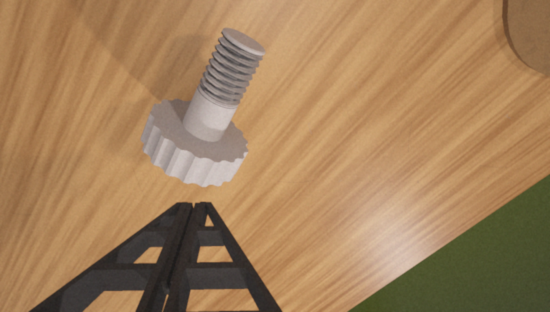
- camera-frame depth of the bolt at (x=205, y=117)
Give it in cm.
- 13.6 cm from the camera.
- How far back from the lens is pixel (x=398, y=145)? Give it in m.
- Roughly 0.180 m from the viewpoint.
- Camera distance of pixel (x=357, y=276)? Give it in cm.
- Around 23.8 cm.
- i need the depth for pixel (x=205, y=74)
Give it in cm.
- The depth is 13.3 cm.
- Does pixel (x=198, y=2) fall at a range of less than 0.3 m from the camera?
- yes
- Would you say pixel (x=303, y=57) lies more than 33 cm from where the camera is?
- no
